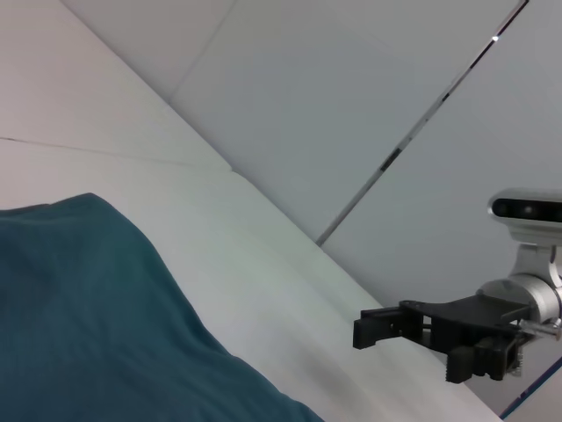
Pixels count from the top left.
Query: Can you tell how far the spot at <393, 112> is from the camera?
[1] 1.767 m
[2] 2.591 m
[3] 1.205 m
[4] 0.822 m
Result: [4] 0.822 m
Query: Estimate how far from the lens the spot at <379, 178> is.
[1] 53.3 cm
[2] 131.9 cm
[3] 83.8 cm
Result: [3] 83.8 cm
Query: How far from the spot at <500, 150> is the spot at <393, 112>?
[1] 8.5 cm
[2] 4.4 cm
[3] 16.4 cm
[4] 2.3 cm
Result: [3] 16.4 cm
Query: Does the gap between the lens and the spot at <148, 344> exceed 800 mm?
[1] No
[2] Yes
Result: [1] No
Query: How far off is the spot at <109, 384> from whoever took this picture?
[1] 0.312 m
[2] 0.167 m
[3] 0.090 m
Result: [1] 0.312 m
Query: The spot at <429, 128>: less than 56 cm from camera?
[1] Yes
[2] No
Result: [2] No
